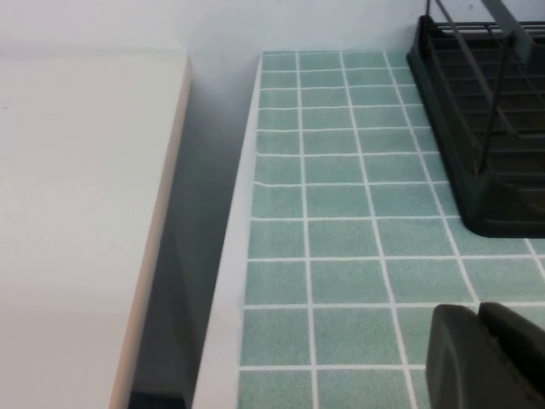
Depth reading at the spot at column 48, row 294? A rough figure will do. 14 in.
Please tell me the depth of the spot at column 16, row 368 as seen from the camera. A rough figure will do. 12 in.
Relative to the camera, is the spot at column 469, row 110 nearer than the spot at column 176, row 283? Answer yes or no. Yes.
Depth reading at the spot at column 512, row 63? A rough figure will do. 21 in.
The spot at column 381, row 99 is less than 49 in from camera, true? Answer yes or no. Yes.
So how far is the spot at column 381, row 99 from the spot at column 16, row 368? A rough figure will do. 15 in.
Give me the range from the camera to the spot at column 410, row 330. A rough figure will do. 12 in.
The spot at column 469, row 110 is how far from the spot at column 48, row 294? A rough figure will do. 14 in.
